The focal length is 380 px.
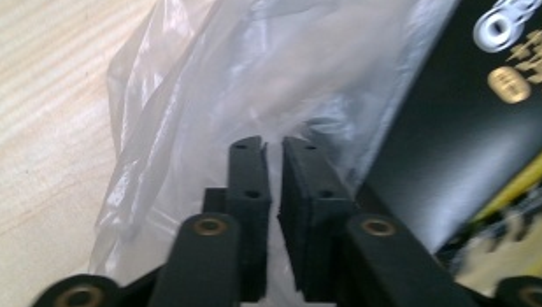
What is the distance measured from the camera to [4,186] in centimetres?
14.5

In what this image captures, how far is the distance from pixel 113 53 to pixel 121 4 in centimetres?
2.4

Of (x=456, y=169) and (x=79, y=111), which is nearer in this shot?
(x=456, y=169)

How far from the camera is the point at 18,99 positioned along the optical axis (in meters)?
0.153

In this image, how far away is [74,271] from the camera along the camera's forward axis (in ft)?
0.464

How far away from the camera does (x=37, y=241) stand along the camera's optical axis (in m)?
0.142

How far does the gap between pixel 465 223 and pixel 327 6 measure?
10.3 cm

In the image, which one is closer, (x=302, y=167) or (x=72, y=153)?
(x=302, y=167)

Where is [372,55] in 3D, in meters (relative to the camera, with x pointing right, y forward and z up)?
(0.040, 0.156, 0.039)

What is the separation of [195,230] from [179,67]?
0.349 ft

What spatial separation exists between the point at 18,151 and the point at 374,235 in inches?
5.73

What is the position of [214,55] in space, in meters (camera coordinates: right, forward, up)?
(-0.024, 0.165, 0.042)

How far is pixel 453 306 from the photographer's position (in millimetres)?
56

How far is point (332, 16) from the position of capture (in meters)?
0.167

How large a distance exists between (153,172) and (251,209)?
8.1 cm

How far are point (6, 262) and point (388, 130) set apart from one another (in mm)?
154

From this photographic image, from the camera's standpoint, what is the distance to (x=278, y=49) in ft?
0.542

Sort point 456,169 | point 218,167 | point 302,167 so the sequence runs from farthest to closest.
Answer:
1. point 218,167
2. point 456,169
3. point 302,167

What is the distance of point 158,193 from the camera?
0.150m

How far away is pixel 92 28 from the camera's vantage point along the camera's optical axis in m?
0.164

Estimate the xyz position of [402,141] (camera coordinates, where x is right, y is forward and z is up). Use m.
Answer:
(0.046, 0.137, 0.004)

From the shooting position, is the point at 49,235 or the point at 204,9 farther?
the point at 204,9

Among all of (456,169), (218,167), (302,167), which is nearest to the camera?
(302,167)
